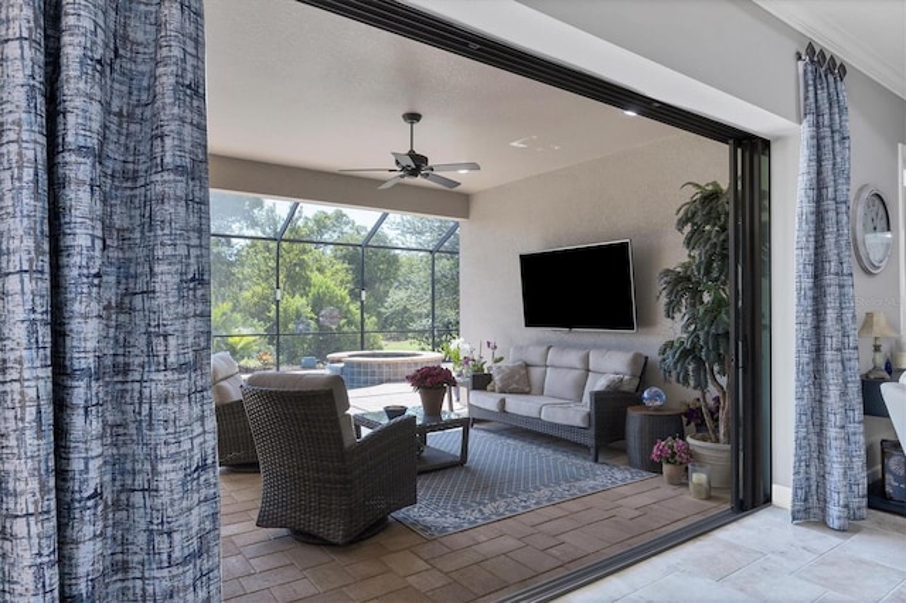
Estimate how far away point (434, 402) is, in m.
4.656
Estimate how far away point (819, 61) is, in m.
3.250
